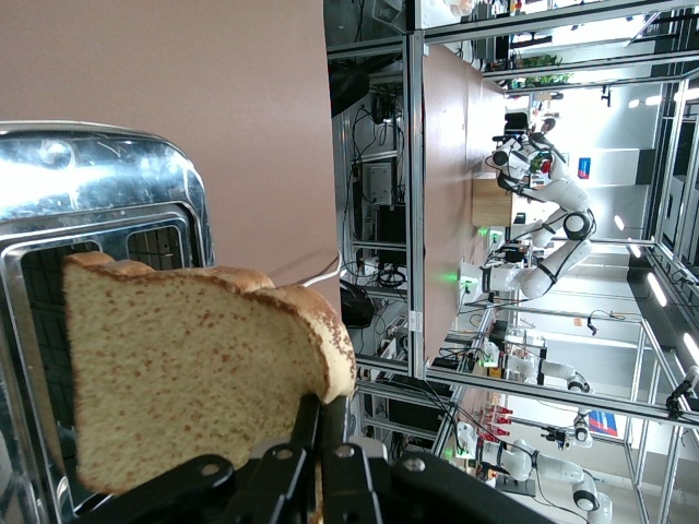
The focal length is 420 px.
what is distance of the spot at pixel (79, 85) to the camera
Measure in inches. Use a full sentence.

The spot at pixel (79, 85) lies at roughly 14.7 inches from the camera.

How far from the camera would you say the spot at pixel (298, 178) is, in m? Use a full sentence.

The spot at pixel (298, 178) sits 0.712 metres from the camera.

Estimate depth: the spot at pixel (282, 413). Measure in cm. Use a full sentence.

The distance between the lens and the spot at pixel (282, 413) is 15.5 centimetres.

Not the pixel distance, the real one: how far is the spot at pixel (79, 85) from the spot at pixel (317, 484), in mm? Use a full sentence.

The real-world distance between the spot at pixel (79, 85) and the spot at pixel (317, 484) is approximately 407 millimetres.

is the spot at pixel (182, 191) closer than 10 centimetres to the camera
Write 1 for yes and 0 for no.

0

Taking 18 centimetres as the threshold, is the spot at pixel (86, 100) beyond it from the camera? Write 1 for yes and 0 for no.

1

